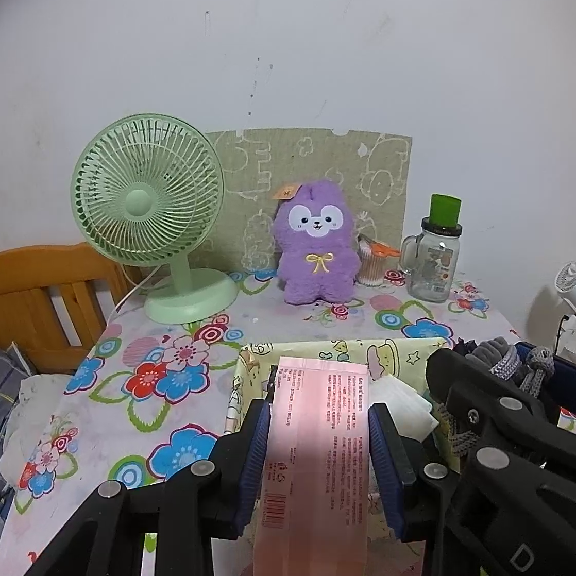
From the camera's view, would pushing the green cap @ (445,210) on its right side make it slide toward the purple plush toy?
yes

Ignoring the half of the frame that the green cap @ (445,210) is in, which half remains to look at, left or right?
left

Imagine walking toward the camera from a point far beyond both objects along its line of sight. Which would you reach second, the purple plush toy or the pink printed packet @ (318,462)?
the pink printed packet

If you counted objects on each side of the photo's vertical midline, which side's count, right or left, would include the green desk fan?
left

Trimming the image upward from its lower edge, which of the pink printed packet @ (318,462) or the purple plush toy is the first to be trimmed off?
the pink printed packet

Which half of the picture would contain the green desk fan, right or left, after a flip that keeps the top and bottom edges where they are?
right

